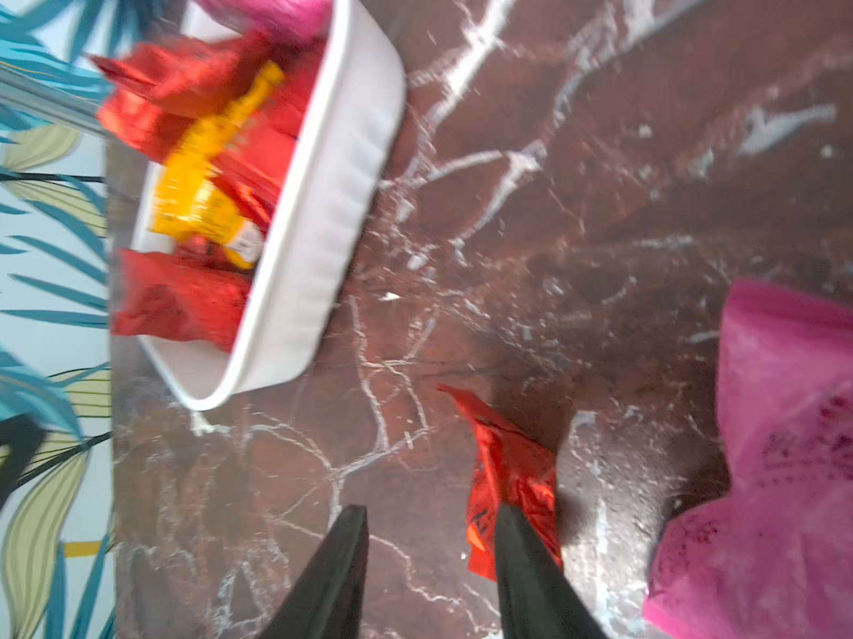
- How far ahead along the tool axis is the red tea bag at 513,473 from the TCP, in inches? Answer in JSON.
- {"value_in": 1.5}
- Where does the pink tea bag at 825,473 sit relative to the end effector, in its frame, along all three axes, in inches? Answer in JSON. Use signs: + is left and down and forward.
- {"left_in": -3.9, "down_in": -0.6, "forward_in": 0.1}
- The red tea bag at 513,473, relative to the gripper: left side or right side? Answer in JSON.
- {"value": "right"}
